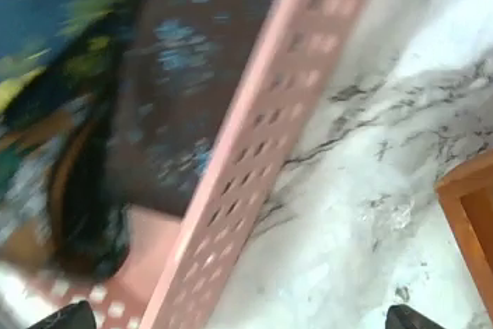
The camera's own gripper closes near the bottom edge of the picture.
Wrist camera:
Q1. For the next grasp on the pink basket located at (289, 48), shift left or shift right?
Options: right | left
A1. right

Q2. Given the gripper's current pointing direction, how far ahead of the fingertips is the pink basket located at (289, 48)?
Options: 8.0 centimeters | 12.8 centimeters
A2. 8.0 centimeters

